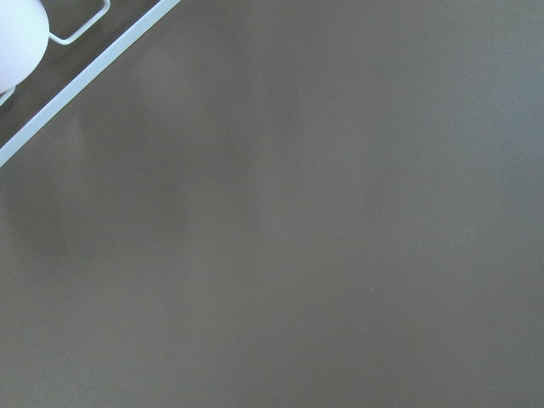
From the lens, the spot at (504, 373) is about 28.4 centimetres away.
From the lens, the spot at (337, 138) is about 28.6 centimetres away.
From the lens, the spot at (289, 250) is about 28.5 centimetres away.
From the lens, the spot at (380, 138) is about 28.6 centimetres away.
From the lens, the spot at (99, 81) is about 28.7 centimetres away.
